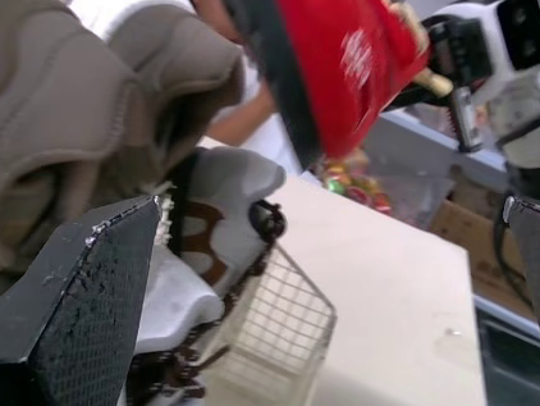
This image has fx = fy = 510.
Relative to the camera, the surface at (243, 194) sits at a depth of 31.2 centimeters.
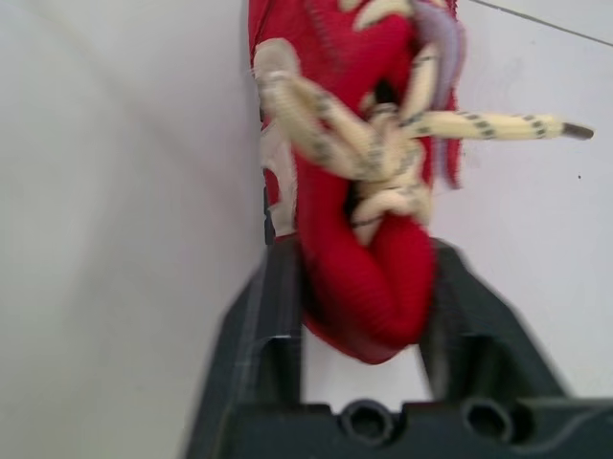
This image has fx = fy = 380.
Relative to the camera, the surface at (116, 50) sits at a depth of 12.3 centimeters.
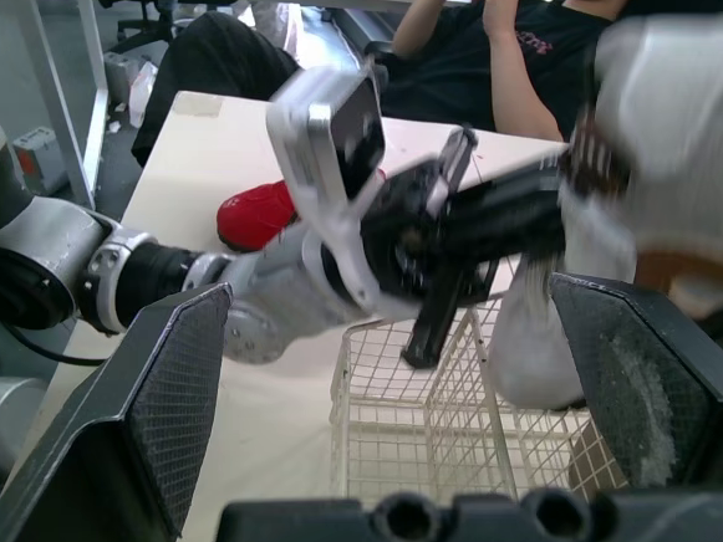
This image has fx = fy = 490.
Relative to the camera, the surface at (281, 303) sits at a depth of 25.9 centimeters.
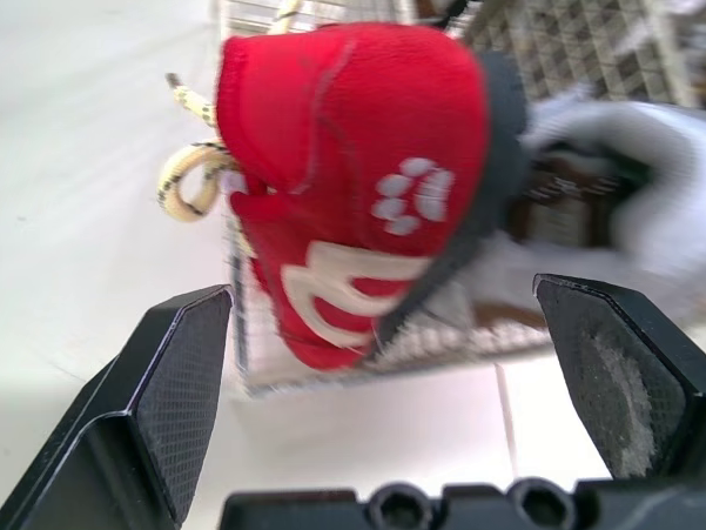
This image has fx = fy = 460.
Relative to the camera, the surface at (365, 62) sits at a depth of 8.5 centimeters.
